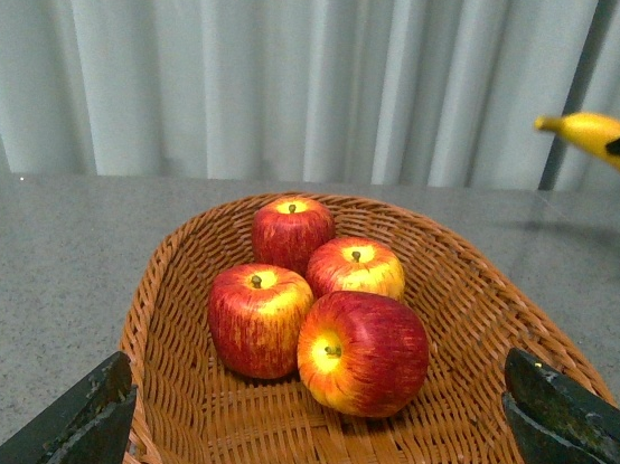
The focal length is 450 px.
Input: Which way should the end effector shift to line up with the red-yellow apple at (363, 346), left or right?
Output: right
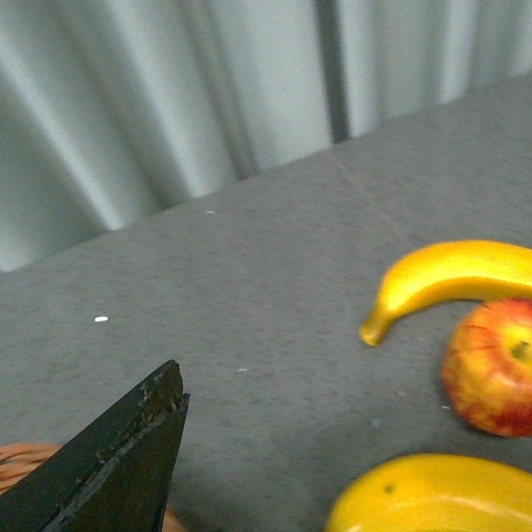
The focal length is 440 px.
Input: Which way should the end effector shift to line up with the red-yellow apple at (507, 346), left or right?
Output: right
